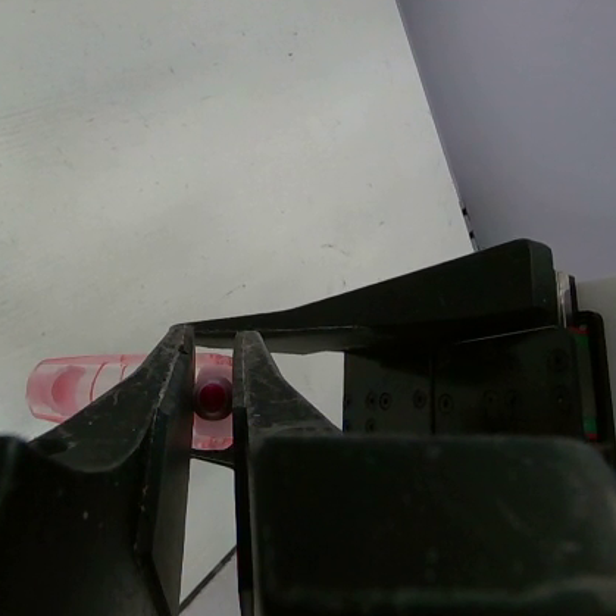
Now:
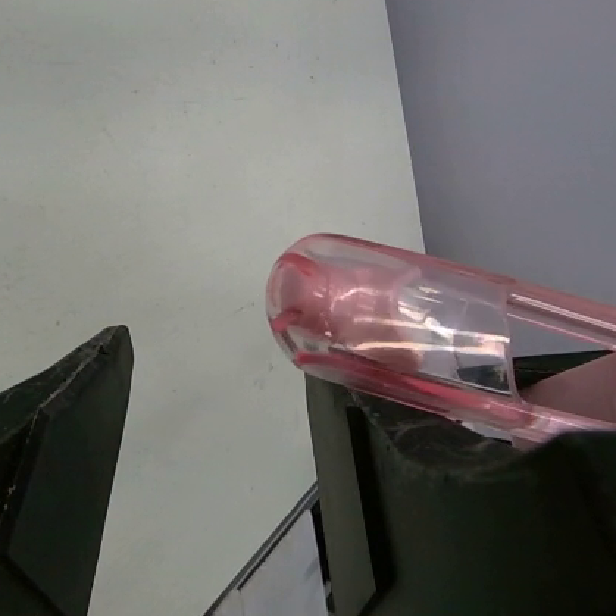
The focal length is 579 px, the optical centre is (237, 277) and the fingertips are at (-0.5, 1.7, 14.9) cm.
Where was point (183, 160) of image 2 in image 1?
[149, 170]
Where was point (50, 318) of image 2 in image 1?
[36, 330]
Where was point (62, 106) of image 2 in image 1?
[20, 151]
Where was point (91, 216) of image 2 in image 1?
[63, 239]
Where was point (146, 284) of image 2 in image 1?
[128, 286]
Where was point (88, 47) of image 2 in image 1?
[38, 93]
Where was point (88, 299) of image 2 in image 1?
[71, 308]
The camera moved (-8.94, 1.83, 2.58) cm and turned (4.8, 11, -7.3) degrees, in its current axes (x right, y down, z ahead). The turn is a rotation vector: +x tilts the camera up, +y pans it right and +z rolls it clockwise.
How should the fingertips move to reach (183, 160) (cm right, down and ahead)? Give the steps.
Match in image 1: (149, 170)
Lens distortion: small
With the camera's turn undone = (149, 170) rotated by (-4.8, -11, 7.3) degrees = (45, 198)
Disparity in x = 45 - 183 = -138 px
Pixels from centre = 45 - 237 = -192 px
Depth = (focal length × move right - pixels from centre × move ahead) / disparity = (579 × (-8.94) - (-192) × 2.58) / (-138) = (-5176.26 - (-495.36)) / (-138) = -4680.9 / (-138) = 33.9 cm
Right of the camera = (x - centre x) × depth / focal length = (183 - 237) × 33.9 / 579 = -3.2 cm
Down from the camera = (y - centre y) × depth / focal length = (160 - 277) × 33.9 / 579 = -6.9 cm
From the fingertips = (right, down, depth) - fingertips = (-3.2, -6.9, 33.9) - (-0.5, 1.7, 14.9) = (-2.7, -8.6, 19.0) cm
Would the fingertips close on that exact spot? no
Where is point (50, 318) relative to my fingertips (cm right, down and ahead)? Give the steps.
Match in image 1: (36, 330)
Lens distortion: small
With the camera's turn undone = (36, 330) rotated by (-4.8, -11, 7.3) degrees = (-111, 350)
Disparity in x = -111 - 50 = -161 px
Pixels from centre = -111 - 237 = -348 px
Depth = (focal length × move right - pixels from centre × move ahead) / disparity = (579 × (-8.94) - (-348) × 2.58) / (-161) = (-5176.26 - (-897.84)) / (-161) = -4278.42 / (-161) = 26.6 cm
Right of the camera = (x - centre x) × depth / focal length = (50 - 237) × 26.6 / 579 = -8.6 cm
Down from the camera = (y - centre y) × depth / focal length = (318 - 277) × 26.6 / 579 = 1.9 cm
From the fingertips = (right, down, depth) - fingertips = (-8.6, 1.9, 26.6) - (-0.5, 1.7, 14.9) = (-8.1, 0.2, 11.7) cm
Would the fingertips close on that exact spot? no
